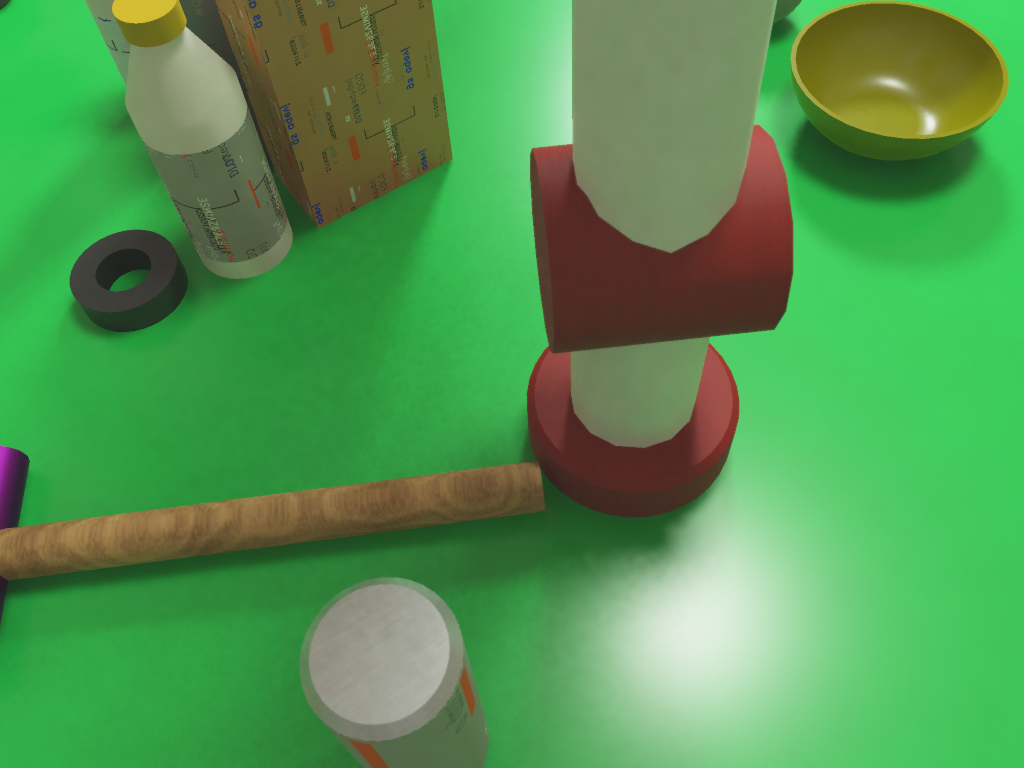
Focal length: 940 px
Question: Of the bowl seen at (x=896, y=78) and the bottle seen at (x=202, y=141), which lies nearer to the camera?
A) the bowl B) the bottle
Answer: B)

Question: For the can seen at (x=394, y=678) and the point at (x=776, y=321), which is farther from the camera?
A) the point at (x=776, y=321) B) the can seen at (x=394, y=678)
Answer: A)

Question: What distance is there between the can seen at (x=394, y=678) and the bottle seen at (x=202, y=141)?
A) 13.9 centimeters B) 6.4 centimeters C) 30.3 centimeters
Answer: C)

